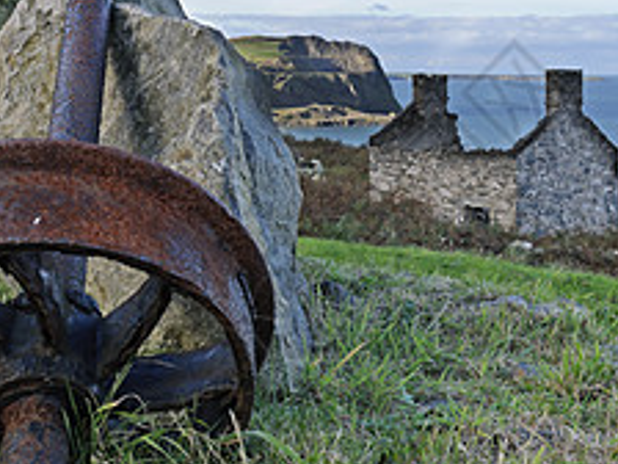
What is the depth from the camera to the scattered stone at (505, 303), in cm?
625.4
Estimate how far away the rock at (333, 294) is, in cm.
610.2
